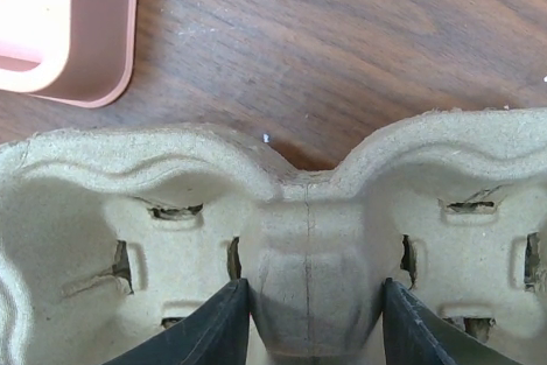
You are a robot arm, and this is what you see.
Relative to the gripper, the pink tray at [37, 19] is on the left.
